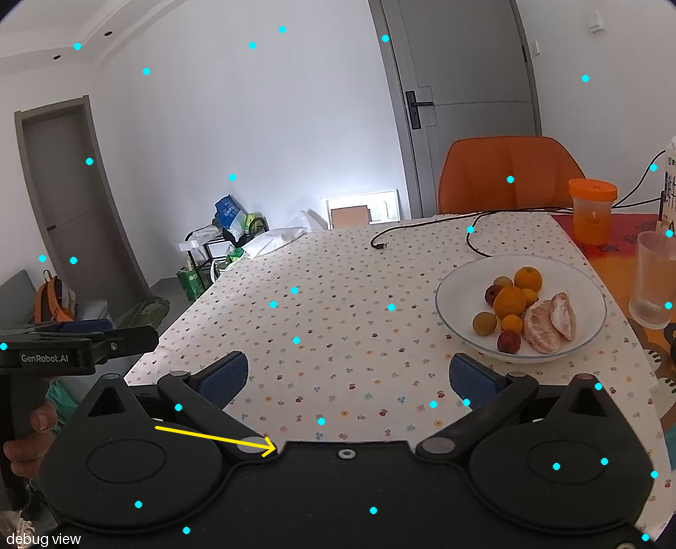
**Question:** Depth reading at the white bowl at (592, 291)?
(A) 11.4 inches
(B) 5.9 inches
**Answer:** A

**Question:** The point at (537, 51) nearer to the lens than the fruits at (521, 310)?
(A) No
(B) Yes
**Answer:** A

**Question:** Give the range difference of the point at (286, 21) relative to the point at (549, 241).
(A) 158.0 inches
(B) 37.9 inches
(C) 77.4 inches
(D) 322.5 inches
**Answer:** B

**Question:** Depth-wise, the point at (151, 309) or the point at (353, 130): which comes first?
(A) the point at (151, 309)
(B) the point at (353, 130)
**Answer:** B

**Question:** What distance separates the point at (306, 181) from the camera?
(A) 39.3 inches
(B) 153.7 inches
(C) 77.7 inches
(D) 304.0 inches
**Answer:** C

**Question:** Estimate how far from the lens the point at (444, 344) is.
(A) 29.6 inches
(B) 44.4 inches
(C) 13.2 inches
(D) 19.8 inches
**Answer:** C

